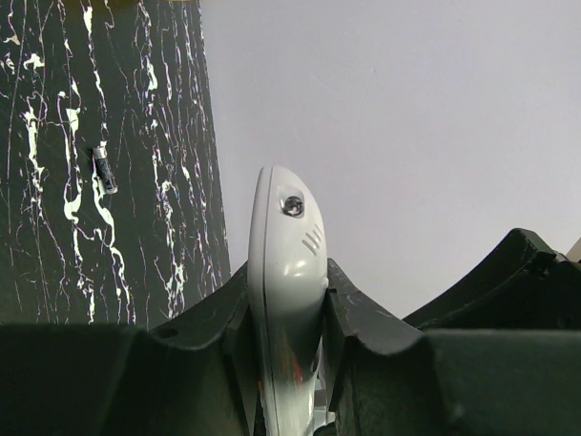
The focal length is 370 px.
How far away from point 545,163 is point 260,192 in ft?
2.689

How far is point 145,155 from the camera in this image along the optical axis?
42.9 cm

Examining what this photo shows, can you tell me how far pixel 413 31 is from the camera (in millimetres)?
748

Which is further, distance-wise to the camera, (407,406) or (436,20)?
(436,20)

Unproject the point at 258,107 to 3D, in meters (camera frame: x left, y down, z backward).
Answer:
(0.068, -0.233, -0.783)

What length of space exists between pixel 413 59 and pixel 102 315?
722 mm

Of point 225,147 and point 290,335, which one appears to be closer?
point 290,335

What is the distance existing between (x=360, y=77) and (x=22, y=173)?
2.164ft

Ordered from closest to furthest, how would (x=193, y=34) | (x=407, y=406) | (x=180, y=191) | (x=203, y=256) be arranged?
(x=407, y=406)
(x=180, y=191)
(x=203, y=256)
(x=193, y=34)

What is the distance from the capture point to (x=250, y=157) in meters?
0.787

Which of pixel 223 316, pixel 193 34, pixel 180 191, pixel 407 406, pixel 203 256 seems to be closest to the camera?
pixel 407 406

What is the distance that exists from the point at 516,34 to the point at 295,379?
2.861ft

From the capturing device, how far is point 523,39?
0.727m

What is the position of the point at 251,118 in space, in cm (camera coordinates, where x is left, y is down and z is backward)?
(8.2, -20.9, -78.4)

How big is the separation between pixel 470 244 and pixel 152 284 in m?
0.620

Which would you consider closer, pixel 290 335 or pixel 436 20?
pixel 290 335

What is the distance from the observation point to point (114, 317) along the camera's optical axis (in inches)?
13.09

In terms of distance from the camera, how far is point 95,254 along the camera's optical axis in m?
0.317

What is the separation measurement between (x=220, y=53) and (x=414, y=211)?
52.5 cm

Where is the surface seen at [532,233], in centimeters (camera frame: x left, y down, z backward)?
(-11.6, 0.7, -17.4)

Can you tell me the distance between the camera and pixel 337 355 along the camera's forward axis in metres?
0.077

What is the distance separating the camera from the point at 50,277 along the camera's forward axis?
0.864ft

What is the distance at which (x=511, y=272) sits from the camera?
0.538 ft
